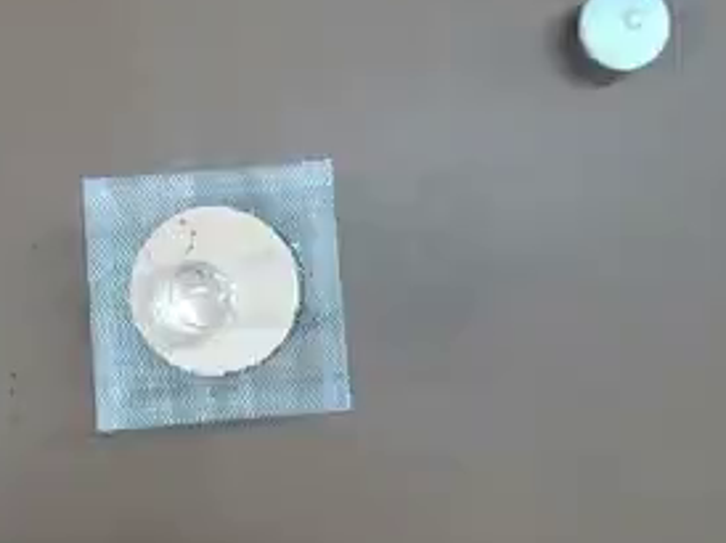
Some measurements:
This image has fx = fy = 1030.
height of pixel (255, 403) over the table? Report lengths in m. 0.122
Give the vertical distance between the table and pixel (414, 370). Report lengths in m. 0.000
